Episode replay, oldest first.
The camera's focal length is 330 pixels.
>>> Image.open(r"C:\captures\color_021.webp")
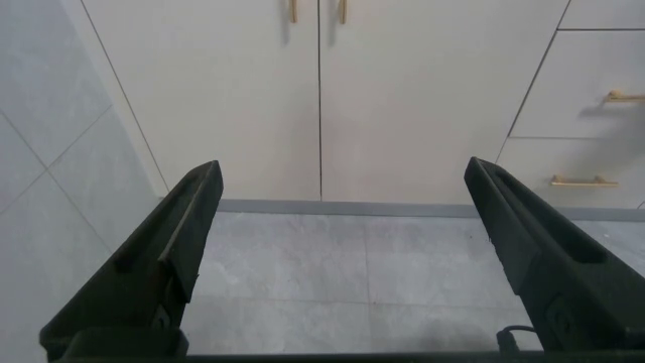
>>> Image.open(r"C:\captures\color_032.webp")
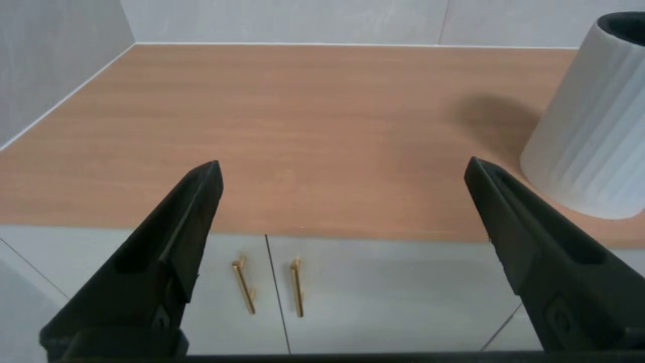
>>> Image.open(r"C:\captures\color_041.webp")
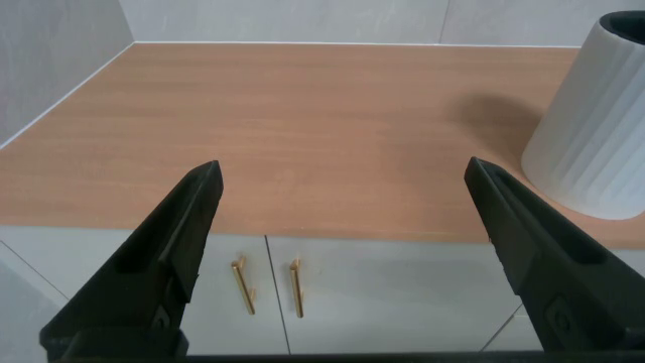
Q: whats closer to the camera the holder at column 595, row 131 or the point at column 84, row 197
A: the holder at column 595, row 131
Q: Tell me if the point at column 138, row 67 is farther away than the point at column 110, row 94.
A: yes
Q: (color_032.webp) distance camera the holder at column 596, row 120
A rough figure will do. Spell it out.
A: thirty-seven centimetres
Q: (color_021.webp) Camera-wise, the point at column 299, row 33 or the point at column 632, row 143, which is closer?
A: the point at column 299, row 33
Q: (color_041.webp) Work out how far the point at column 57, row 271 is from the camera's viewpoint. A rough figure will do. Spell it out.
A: fifty-three centimetres
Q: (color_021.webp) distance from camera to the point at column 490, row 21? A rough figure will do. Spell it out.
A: fifty-eight centimetres
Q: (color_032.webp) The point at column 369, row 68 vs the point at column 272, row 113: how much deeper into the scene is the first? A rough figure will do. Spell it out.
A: seventeen centimetres
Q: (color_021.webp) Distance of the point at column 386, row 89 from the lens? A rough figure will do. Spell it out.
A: sixty-eight centimetres
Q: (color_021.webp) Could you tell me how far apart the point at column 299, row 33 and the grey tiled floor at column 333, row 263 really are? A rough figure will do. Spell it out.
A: fifty-nine centimetres
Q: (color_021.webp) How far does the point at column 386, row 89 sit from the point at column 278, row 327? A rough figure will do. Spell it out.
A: fifty-nine centimetres
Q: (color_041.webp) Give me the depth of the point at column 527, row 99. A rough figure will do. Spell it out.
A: sixty-six centimetres
